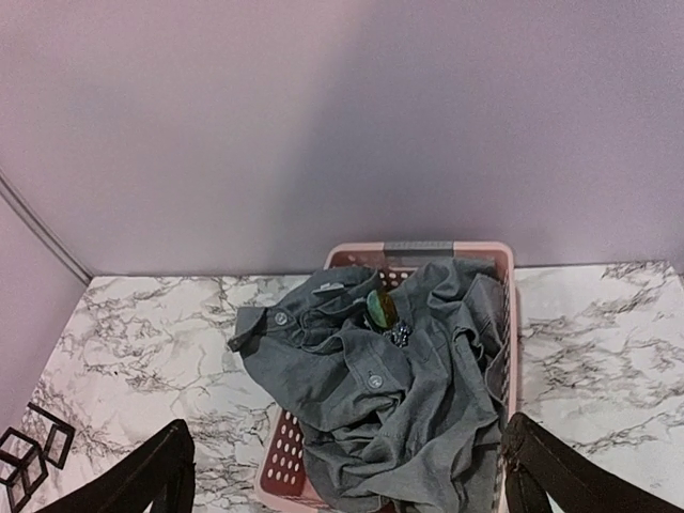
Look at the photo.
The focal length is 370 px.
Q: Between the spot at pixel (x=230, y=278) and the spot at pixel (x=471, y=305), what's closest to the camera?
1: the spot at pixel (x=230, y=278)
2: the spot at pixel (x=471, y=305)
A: 2
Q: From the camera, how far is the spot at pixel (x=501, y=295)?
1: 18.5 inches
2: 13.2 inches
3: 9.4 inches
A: 2
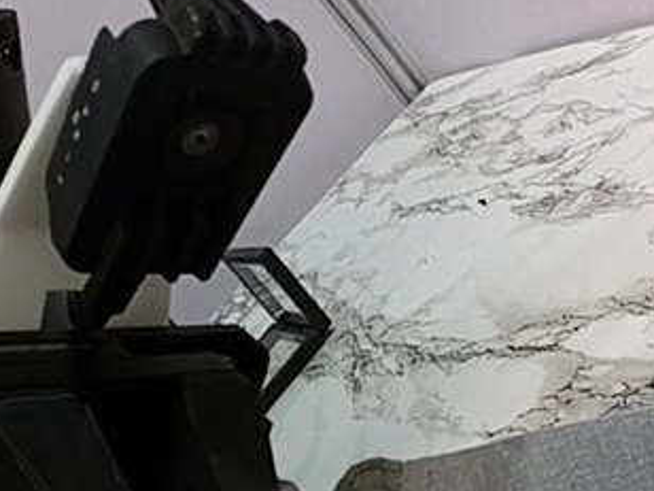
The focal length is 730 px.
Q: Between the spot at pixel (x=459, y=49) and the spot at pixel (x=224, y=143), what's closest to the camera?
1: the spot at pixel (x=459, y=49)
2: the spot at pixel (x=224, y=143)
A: 2
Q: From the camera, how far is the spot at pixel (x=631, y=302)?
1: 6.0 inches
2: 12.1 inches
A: 2
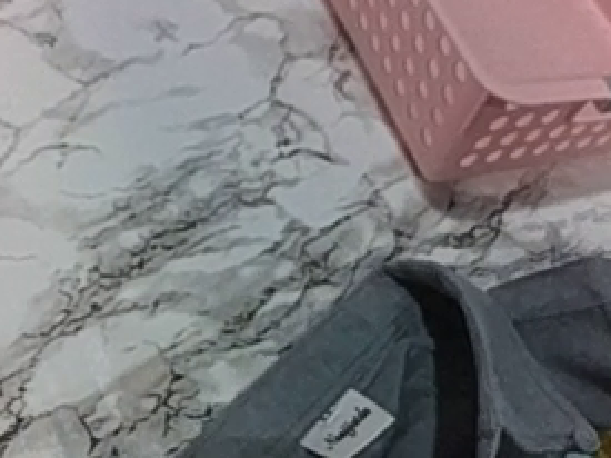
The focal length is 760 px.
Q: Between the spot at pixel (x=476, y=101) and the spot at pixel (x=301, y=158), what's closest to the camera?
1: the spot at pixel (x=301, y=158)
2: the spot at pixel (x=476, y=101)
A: 2
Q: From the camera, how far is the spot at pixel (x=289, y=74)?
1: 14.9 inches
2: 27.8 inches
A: 1
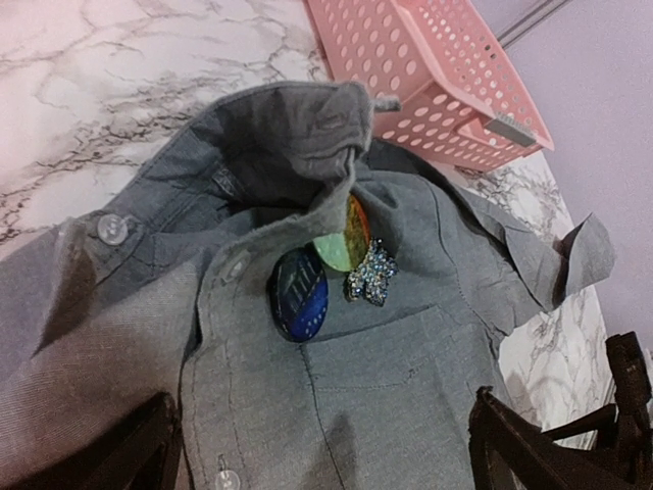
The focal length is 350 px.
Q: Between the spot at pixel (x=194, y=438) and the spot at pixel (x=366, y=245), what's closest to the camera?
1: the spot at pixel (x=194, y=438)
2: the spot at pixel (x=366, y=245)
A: 1
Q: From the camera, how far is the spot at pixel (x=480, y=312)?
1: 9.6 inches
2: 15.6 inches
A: 1
